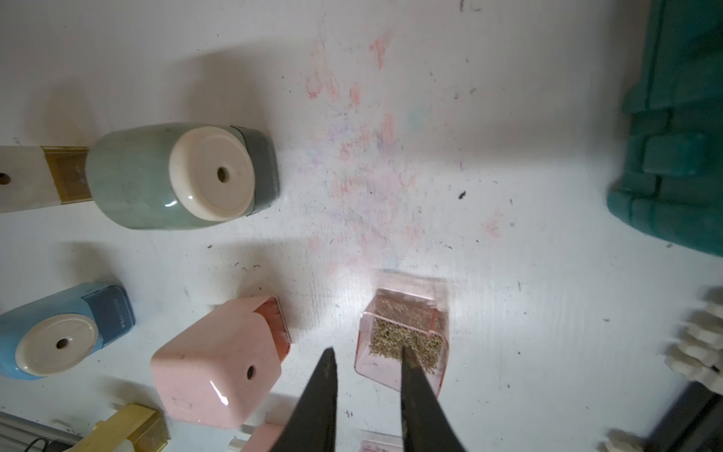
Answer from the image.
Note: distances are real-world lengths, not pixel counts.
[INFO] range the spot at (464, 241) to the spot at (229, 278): 208 mm
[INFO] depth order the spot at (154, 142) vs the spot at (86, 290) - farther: The spot at (86, 290)
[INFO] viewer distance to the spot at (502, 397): 197 mm
